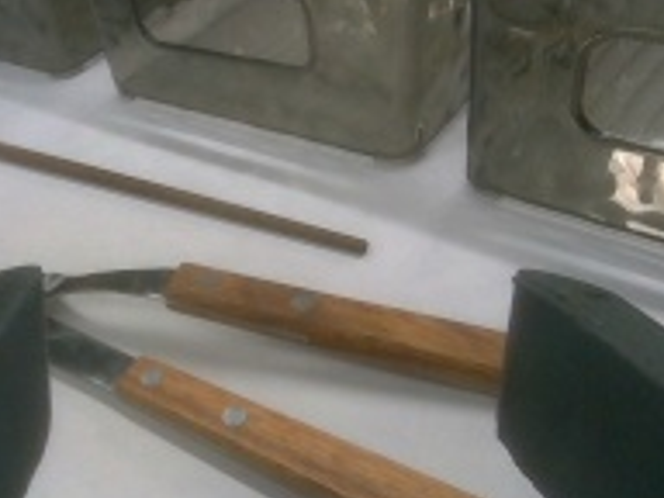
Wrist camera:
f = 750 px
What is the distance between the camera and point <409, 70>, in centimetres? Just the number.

25

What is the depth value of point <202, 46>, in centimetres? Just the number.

28

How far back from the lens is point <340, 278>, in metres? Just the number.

0.23

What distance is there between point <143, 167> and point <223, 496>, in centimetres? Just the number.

15

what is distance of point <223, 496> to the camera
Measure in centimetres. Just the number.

18

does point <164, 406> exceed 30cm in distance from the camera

No.

